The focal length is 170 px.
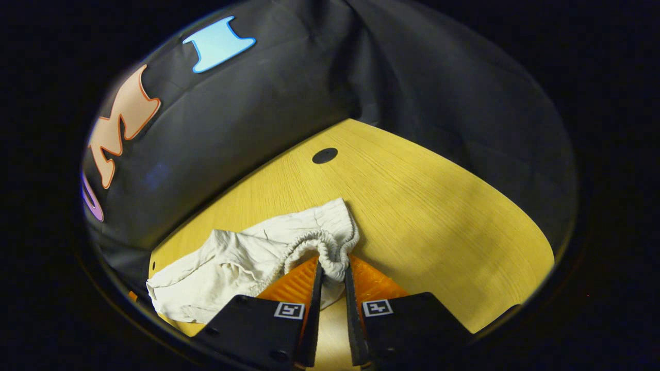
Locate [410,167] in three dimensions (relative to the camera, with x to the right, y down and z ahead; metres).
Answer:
(0.118, -0.037, 0.223)

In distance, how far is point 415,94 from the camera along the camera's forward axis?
355 millimetres

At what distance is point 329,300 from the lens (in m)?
0.12

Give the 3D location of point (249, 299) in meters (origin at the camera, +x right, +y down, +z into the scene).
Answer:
(-0.043, 0.067, 0.061)

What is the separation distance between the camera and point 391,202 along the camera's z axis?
0.641 ft

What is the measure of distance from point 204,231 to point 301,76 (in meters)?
0.46

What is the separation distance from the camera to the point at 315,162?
1.024ft

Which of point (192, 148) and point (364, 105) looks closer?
point (192, 148)

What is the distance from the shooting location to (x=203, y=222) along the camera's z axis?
1.061 ft

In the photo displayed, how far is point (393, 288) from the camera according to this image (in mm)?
82

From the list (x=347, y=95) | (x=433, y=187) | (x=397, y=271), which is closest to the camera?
(x=397, y=271)

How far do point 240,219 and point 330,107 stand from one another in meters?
0.35

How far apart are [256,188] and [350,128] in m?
0.27

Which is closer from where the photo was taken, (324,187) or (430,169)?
(430,169)

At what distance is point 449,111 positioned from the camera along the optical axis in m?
0.32

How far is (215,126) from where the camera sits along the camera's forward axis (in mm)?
269

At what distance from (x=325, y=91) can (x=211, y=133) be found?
0.28 m

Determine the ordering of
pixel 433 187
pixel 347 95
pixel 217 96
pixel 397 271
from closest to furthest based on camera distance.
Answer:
pixel 397 271, pixel 433 187, pixel 217 96, pixel 347 95

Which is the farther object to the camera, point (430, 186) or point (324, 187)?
point (324, 187)

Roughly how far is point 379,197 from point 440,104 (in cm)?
39.0

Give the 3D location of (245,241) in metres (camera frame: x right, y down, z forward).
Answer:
(-0.122, 0.084, 0.205)

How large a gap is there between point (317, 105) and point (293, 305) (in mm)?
407

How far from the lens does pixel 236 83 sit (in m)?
0.23
